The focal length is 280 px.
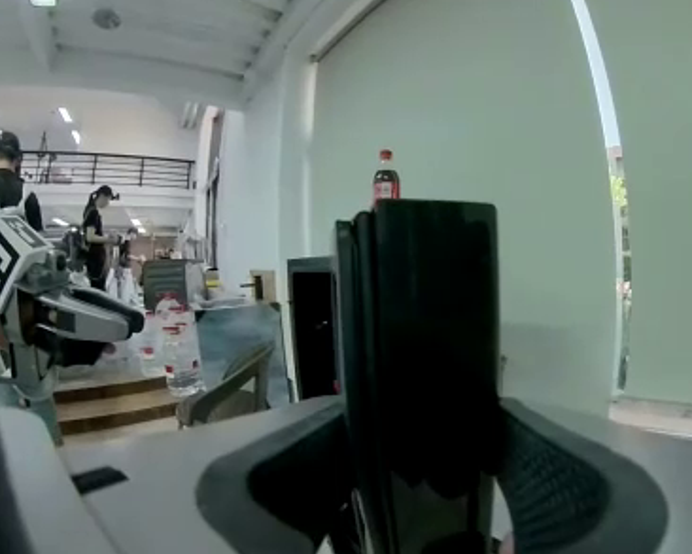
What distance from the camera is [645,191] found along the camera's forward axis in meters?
0.439

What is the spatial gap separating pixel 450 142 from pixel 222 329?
1.554 m

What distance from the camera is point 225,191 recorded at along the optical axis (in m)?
3.307

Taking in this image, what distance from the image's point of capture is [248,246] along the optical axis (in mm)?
2522

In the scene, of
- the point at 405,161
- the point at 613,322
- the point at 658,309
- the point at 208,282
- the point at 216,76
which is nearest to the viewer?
the point at 658,309

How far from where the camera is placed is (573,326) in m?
0.647

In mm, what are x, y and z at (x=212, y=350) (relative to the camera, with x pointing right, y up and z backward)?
(-779, -422, -1657)

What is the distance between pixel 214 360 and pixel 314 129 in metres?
1.577

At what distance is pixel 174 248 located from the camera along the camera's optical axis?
5.677 metres

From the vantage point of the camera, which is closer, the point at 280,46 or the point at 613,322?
the point at 613,322

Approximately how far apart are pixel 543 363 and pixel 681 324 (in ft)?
1.400

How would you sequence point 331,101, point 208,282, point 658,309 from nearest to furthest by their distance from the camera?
1. point 658,309
2. point 331,101
3. point 208,282

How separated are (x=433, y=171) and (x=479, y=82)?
382 millimetres

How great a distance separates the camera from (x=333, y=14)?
1433mm

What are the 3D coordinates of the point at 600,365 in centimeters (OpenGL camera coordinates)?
(69.8, -27.5, -58.6)

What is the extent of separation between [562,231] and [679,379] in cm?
53.8

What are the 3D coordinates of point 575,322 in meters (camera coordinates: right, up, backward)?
(0.646, -0.145, -0.643)

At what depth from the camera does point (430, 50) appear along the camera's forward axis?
38.81 inches

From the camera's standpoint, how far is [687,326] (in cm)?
37.7

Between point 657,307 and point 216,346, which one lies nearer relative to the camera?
point 657,307

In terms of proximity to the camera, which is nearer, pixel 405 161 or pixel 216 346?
pixel 405 161

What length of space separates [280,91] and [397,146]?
1221 mm

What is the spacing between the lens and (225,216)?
335.5 centimetres
